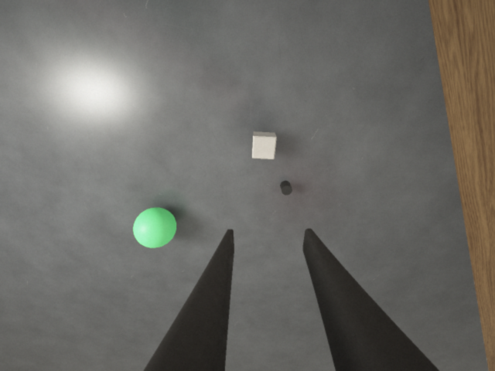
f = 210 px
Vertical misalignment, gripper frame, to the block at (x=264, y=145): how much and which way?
0.7 cm up
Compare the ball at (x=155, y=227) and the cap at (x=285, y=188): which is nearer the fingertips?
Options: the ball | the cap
the cap
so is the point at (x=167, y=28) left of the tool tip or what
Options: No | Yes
Yes
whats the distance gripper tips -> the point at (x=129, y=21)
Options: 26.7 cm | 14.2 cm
26.7 cm
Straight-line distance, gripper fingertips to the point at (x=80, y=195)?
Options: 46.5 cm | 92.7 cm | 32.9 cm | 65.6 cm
32.9 cm
